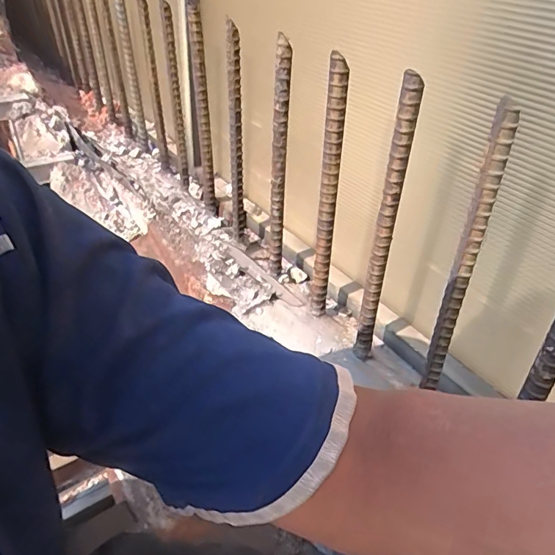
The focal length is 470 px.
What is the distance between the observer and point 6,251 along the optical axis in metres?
0.181

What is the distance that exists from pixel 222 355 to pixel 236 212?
22.23 inches

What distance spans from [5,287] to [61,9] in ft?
4.648

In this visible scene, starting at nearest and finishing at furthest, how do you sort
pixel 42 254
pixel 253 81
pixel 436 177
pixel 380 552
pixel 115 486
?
pixel 42 254, pixel 380 552, pixel 115 486, pixel 436 177, pixel 253 81

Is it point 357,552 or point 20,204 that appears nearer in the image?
point 20,204

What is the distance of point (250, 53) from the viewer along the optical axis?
30.29 inches

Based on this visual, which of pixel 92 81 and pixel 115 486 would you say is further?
pixel 92 81

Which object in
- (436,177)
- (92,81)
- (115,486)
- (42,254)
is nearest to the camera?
(42,254)

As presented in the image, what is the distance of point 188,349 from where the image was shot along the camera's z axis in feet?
0.678

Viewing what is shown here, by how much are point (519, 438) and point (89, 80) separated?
1401 mm

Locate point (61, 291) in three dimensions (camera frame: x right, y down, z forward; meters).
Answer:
(-0.088, 0.006, 0.191)

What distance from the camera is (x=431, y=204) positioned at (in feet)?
2.265

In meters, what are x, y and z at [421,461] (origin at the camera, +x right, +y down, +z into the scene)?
(0.066, 0.084, 0.215)

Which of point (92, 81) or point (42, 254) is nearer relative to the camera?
point (42, 254)

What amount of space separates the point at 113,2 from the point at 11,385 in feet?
3.173

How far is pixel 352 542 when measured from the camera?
0.761 feet

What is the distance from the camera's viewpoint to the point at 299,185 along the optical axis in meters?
0.827

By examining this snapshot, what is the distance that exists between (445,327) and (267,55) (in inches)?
20.38

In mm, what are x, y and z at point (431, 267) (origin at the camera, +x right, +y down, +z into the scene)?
(189, -12, 578)

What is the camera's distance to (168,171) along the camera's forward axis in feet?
3.275

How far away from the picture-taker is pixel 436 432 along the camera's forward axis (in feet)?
0.712

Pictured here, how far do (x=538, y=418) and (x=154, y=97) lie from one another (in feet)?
2.900

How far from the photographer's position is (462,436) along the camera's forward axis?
0.211 m
